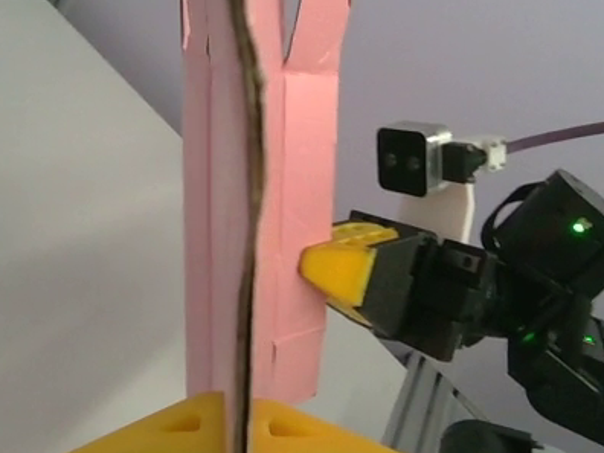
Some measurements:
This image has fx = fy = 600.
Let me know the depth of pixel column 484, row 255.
I'd say 35.1 centimeters.
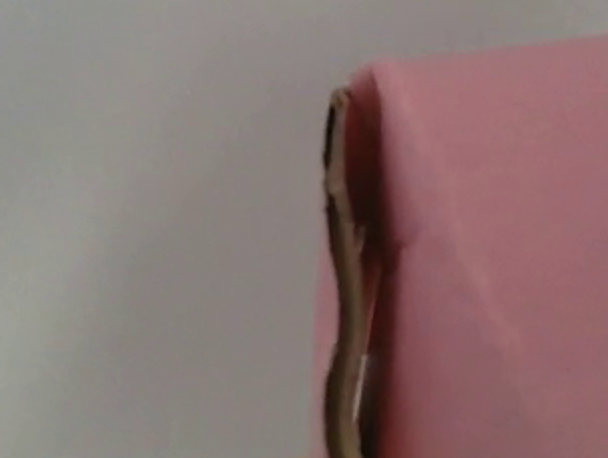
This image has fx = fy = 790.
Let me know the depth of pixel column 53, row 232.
I'd say 27.9 centimeters.
